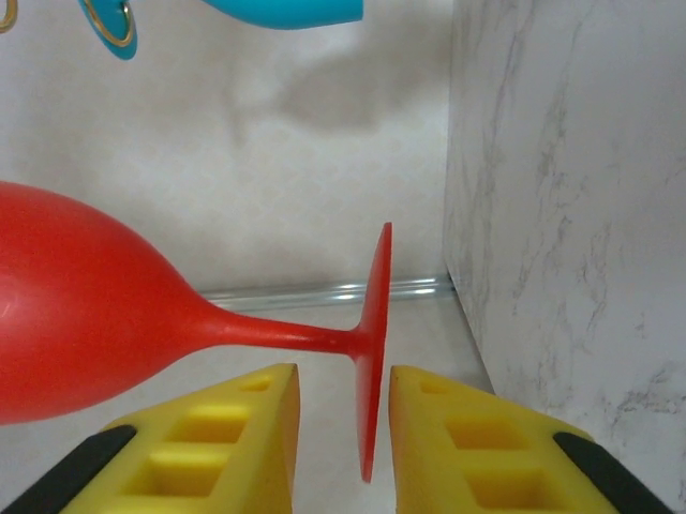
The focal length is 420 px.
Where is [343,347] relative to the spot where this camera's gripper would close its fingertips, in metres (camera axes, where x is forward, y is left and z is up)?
(0.032, 0.000, 0.002)

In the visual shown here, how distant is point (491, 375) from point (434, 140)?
1.201 feet

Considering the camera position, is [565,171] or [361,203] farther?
[361,203]

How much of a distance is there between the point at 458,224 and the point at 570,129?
362 millimetres

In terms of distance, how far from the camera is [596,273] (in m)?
0.28

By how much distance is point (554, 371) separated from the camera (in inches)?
13.82

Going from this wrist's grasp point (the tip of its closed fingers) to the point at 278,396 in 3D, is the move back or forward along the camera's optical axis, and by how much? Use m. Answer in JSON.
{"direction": "back", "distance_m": 0.021}

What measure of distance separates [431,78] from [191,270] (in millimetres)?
548

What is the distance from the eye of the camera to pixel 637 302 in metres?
0.24

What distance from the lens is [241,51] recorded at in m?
0.59

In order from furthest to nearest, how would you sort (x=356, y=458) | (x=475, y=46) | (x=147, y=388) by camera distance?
(x=147, y=388) > (x=356, y=458) > (x=475, y=46)

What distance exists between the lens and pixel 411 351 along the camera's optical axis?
2.314ft

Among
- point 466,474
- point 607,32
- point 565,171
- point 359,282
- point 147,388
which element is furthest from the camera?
point 359,282

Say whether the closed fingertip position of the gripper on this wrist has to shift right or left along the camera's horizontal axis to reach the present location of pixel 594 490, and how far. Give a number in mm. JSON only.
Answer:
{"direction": "right", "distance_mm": 30}

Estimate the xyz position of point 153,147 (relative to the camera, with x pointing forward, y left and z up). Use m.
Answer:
(0.666, 0.300, 0.173)

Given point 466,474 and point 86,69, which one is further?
point 86,69

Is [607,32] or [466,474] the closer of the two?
[466,474]

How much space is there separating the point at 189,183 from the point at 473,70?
1.551 feet

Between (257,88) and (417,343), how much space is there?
48.4 centimetres

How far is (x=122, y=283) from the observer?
0.364 feet

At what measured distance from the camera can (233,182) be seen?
70.5 centimetres

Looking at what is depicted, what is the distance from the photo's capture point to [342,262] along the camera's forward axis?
2.645 ft

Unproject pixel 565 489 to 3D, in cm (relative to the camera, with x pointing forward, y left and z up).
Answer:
(5.2, -2.8, -2.9)

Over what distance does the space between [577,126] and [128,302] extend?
11.65 inches

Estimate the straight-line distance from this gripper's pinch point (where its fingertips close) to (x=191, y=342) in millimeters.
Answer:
52

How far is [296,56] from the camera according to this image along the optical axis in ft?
1.95

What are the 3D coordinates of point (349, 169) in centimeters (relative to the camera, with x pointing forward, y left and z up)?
(69.6, -1.4, 14.2)
